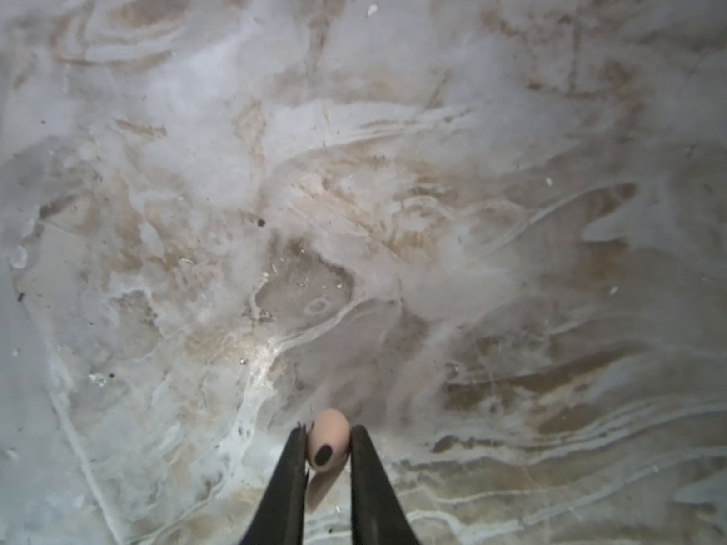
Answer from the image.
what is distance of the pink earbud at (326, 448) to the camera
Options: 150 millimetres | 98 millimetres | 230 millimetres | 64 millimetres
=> 98 millimetres
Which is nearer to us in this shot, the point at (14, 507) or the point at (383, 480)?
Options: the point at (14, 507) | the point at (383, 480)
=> the point at (383, 480)
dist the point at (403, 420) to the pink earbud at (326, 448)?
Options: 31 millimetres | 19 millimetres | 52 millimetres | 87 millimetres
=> 31 millimetres
